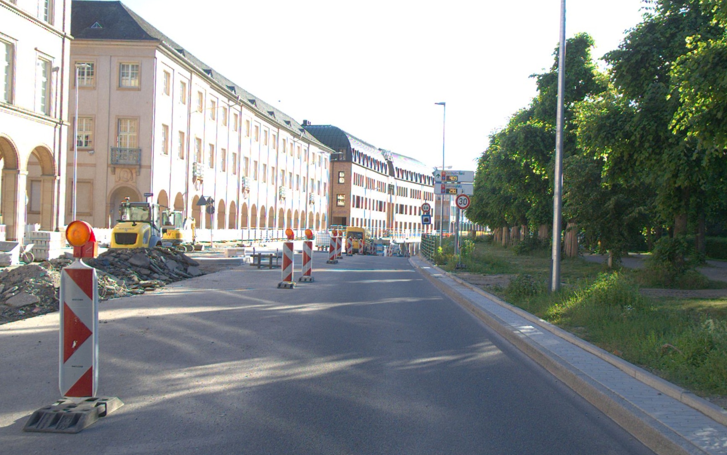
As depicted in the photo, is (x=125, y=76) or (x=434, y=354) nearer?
(x=434, y=354)

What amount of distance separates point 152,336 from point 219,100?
175 ft

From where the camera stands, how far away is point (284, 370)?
749 cm

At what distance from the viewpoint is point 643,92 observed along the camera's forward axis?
70.3ft

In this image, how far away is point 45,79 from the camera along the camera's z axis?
33.0 m

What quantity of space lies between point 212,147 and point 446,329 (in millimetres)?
51883

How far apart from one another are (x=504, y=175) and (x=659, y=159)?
70.2 ft

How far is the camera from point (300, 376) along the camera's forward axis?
7.32 m

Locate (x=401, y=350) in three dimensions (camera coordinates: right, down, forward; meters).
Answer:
(0.50, 1.55, 8.92)

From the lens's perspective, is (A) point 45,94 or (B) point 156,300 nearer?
(B) point 156,300

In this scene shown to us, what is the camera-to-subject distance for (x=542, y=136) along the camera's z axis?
34.2 m

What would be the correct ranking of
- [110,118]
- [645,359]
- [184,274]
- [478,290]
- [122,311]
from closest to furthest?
[645,359], [122,311], [478,290], [184,274], [110,118]

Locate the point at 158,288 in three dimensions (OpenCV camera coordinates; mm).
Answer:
(-5044, 1423, 16776)

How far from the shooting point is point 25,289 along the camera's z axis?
13.2 metres

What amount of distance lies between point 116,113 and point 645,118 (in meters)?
37.0

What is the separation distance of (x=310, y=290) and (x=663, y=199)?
11780mm

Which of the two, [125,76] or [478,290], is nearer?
[478,290]

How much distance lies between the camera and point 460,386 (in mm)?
6881

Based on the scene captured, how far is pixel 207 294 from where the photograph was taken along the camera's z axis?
15909mm

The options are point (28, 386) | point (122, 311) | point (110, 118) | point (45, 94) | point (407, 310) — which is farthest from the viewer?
point (110, 118)

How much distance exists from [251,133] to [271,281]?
174 feet

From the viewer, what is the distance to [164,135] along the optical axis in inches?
1933

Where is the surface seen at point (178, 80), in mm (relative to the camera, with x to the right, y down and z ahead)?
(-13731, -10385, 50599)
